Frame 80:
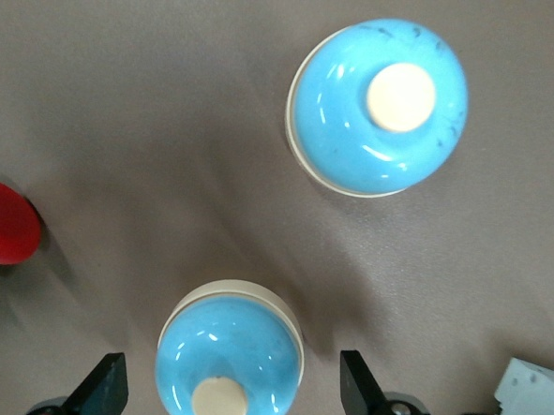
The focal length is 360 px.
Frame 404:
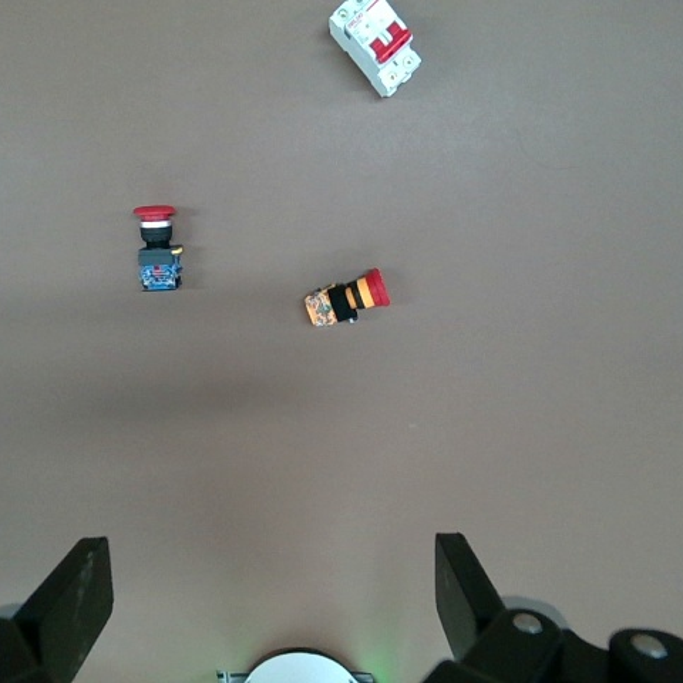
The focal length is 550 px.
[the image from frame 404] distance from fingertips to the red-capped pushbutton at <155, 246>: 41 cm.
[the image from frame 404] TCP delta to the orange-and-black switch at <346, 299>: 5 cm to the right; 6 cm up; 37 cm forward.
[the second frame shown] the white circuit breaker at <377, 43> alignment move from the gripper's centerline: 7 cm to the right; 26 cm up.
